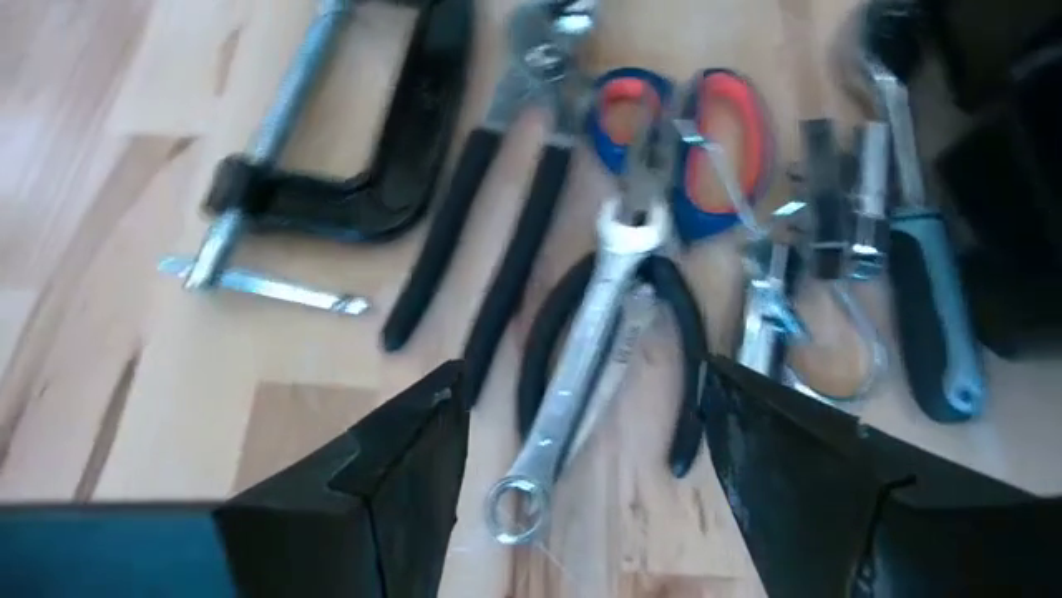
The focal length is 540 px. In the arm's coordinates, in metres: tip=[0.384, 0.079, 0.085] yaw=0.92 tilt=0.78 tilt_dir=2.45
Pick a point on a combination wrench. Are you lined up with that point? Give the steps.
Combination wrench: at (579, 396)
Where the gripper would land if it went straight down: (553, 446)
Offset right in the image ≈ 0.009 m
Offset up in the image ≈ 0.017 m
Image right, in the arm's axes = (cos(yaw), sin(yaw)) = (cos(0.92), sin(0.92)) = (0.606, 0.796)
Image up, in the arm's axes = (-sin(yaw), cos(yaw)) = (-0.796, 0.606)
Move = offset right × image right + offset up × image up = 0.009 × (0.606, 0.796) + 0.017 × (-0.796, 0.606) = (-0.008, 0.017) m
New position = tip + move = (0.384, 0.079) + (-0.008, 0.017) = (0.376, 0.096) m
Distance to move = √((-0.008)² + 0.017²) = 0.019 m
Lined up (within 0.02 m)? 0.019 < 0.02, so yes
